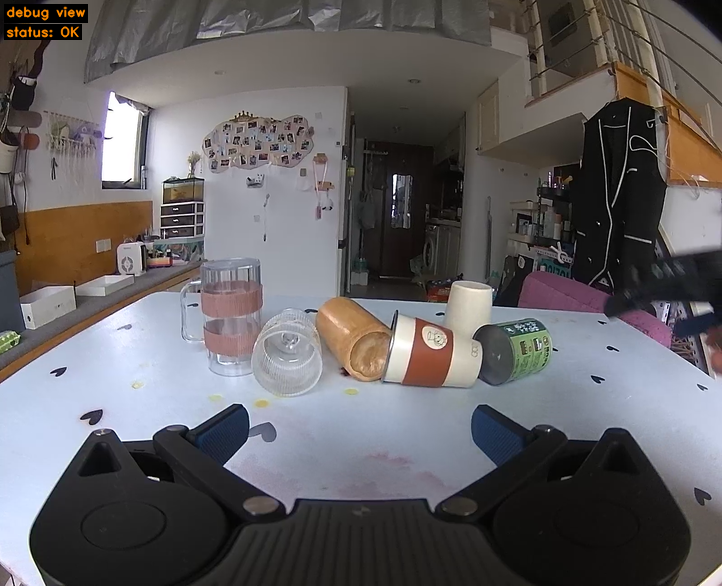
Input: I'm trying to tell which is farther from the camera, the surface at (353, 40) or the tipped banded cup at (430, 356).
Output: the surface at (353, 40)
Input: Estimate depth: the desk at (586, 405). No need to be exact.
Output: approx. 0.3 meters
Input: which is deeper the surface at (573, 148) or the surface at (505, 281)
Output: the surface at (505, 281)
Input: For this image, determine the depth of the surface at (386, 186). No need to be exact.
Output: approx. 4.3 meters
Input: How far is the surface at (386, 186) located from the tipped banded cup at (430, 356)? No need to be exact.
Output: approx. 4.4 meters
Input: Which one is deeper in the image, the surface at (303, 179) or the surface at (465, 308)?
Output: the surface at (303, 179)
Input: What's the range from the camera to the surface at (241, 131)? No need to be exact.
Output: approx. 2.2 meters
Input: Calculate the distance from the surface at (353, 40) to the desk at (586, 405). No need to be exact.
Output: approx. 2.0 meters
